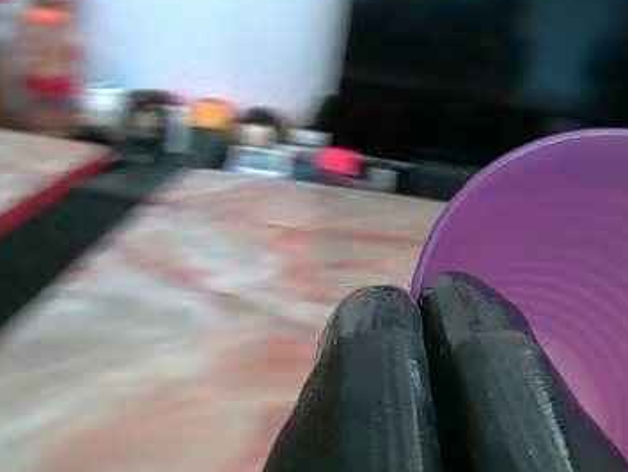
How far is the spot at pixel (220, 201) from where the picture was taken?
787 millimetres
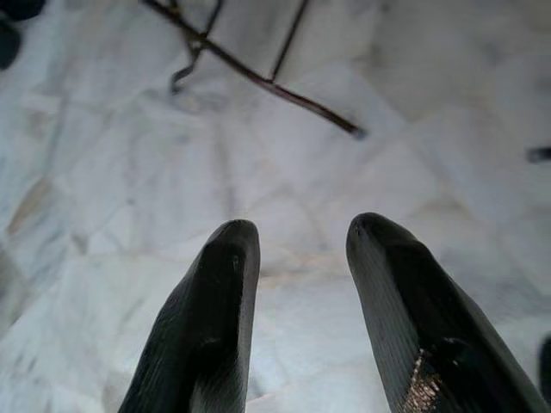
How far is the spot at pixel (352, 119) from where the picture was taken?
844 millimetres
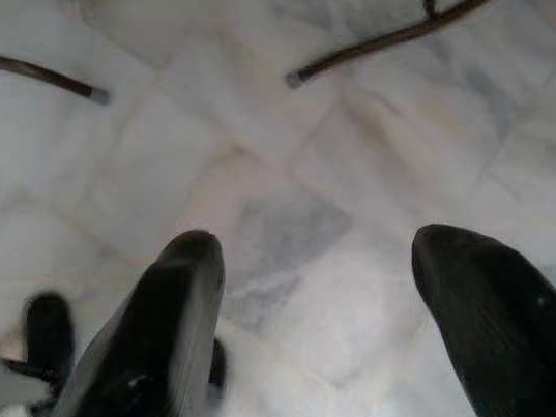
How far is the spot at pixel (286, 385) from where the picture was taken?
645 millimetres
